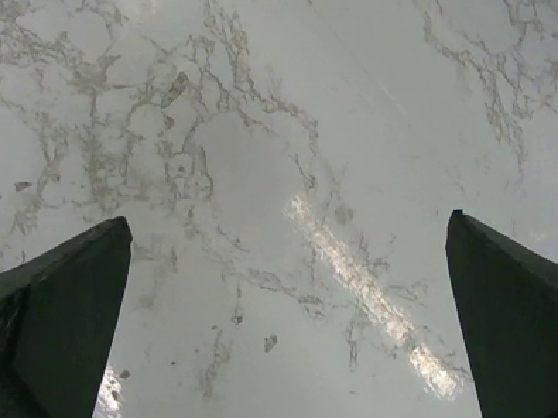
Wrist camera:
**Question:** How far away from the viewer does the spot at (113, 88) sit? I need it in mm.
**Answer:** 338

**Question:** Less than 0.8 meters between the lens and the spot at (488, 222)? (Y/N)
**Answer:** Y

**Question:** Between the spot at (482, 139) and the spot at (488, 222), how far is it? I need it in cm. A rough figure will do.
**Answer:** 6

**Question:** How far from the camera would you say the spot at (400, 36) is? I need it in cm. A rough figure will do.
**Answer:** 39

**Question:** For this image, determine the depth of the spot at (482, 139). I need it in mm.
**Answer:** 394

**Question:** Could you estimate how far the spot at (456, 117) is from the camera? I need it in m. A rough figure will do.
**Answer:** 0.39

